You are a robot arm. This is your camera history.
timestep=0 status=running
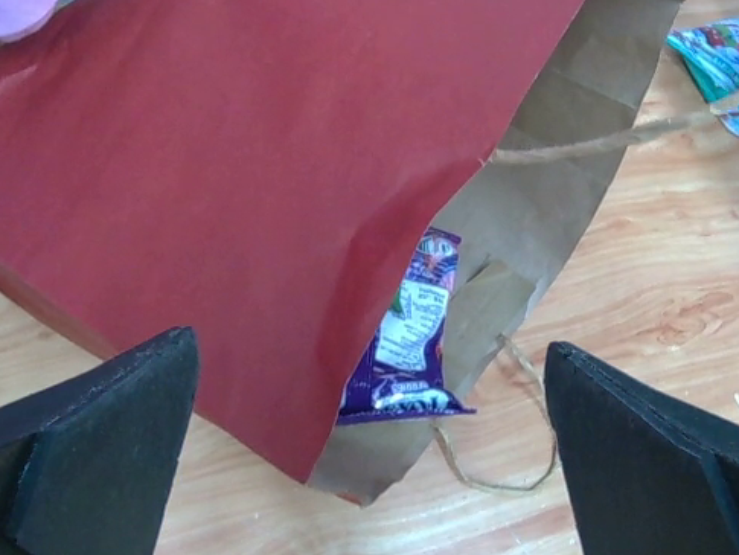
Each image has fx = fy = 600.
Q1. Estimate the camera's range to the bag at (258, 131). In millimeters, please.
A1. 216

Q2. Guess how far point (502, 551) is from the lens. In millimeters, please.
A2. 361

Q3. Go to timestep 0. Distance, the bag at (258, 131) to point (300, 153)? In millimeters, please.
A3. 21

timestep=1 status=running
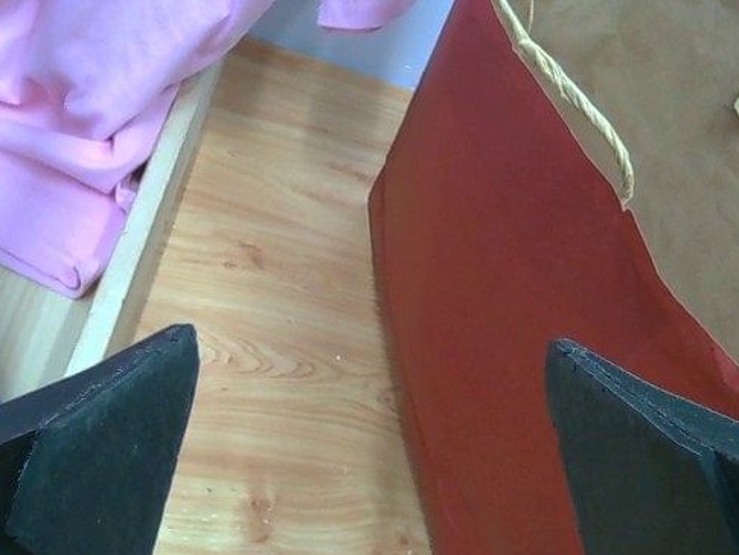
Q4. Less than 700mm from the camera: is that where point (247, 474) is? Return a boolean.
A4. true

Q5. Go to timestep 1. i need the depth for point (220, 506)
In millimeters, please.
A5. 347

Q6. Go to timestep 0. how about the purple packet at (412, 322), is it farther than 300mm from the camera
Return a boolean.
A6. true

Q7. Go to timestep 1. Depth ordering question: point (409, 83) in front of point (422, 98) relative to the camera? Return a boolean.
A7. false

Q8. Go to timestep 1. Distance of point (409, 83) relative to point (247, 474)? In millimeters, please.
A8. 409

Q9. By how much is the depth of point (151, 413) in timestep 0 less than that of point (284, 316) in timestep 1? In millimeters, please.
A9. 305

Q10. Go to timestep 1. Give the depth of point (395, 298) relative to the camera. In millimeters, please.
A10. 403

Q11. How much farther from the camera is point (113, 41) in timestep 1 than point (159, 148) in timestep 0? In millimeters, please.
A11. 142

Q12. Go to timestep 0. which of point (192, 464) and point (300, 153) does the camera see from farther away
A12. point (192, 464)

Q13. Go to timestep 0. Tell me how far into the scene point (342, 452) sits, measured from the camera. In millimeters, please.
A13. 353

